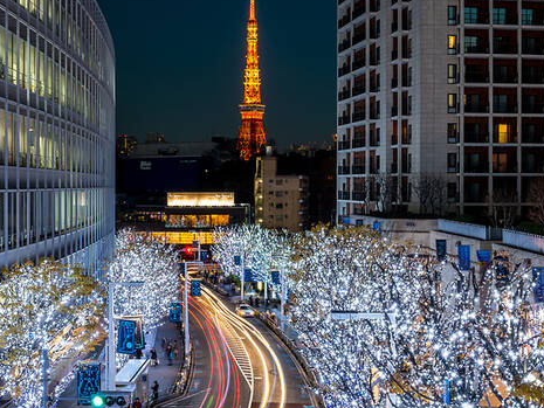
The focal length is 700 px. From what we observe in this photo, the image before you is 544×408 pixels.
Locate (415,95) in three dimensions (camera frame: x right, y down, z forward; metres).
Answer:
(11.95, -9.08, 59.41)

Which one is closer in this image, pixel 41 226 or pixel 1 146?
pixel 1 146

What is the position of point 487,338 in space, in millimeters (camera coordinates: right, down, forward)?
(3239, 2028, 10911)

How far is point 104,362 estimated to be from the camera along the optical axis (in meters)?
32.2

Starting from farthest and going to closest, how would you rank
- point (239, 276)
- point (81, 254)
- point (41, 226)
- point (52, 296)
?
point (239, 276) > point (81, 254) > point (41, 226) > point (52, 296)

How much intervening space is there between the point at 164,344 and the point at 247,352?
5.64 meters

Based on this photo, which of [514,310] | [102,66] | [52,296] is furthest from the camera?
[102,66]

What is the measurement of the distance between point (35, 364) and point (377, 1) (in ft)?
170

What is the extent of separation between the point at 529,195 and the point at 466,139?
7.02 m

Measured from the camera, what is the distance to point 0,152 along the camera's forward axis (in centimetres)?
2898

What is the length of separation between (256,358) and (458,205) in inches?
971

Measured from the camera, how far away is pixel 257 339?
47.9 meters

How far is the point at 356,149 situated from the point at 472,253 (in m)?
32.3

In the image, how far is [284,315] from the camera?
51643 mm

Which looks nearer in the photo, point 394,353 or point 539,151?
point 394,353

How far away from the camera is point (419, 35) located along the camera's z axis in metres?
58.9

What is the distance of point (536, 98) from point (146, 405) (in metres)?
43.1

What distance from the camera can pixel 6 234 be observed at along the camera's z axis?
2911 centimetres

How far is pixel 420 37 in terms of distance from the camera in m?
58.9

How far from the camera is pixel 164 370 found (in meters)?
40.2

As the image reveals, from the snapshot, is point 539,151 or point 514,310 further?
point 539,151

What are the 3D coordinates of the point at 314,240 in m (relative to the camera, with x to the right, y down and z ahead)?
(2.66, 2.31, 45.34)

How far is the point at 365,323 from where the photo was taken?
22.0 meters
